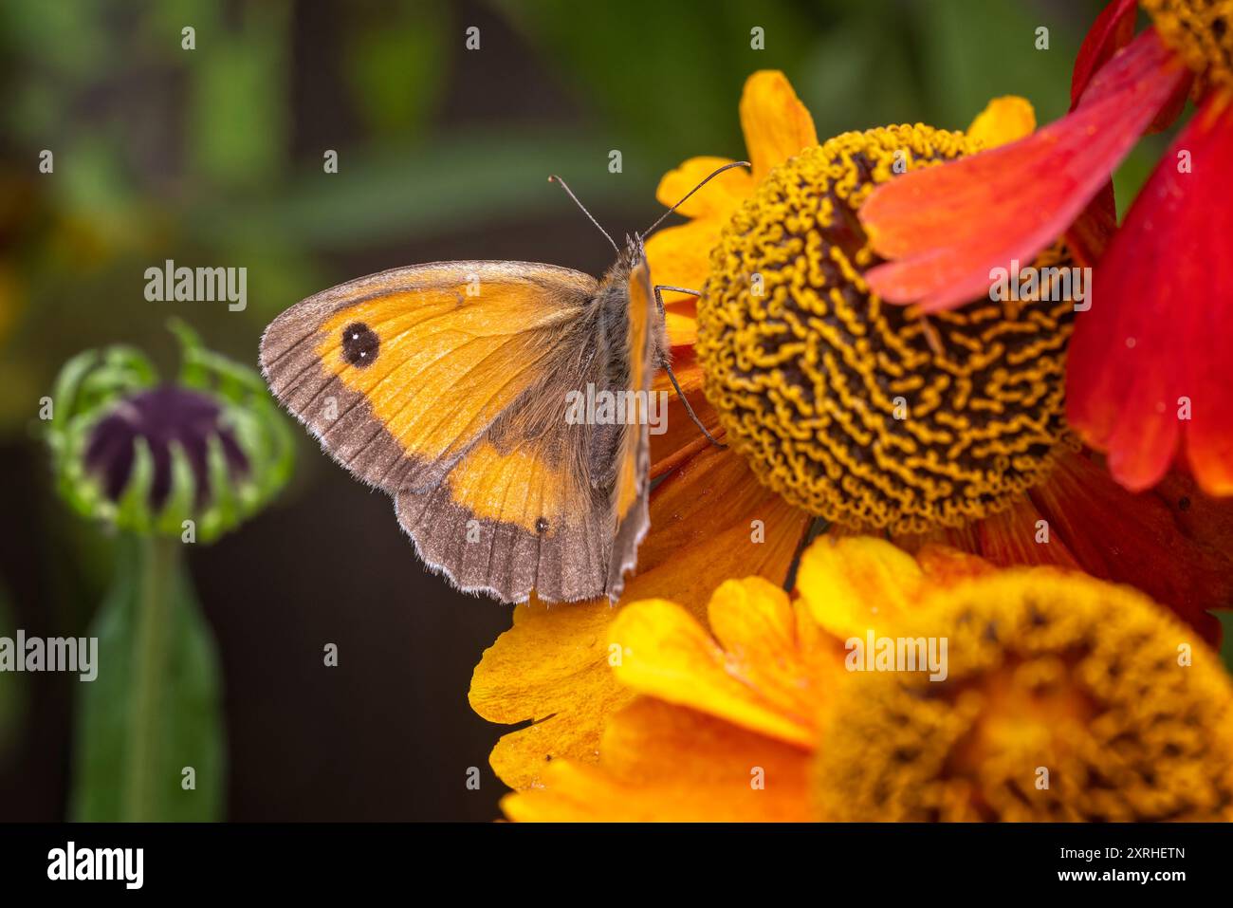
To grasp the textured flower disc @ (874,358), the gripper must open about 0.8 inches.
To grasp the flower @ (167,442), the gripper must open about 0.6 inches.
To grasp the butterfly @ (489,410), the gripper must open about 1.2 inches.
Of the butterfly @ (489,410) and the textured flower disc @ (874,358), the camera is closer to the textured flower disc.
In the real scene, the butterfly @ (489,410) and the flower @ (167,442) are separated by 0.8 inches, point to point.
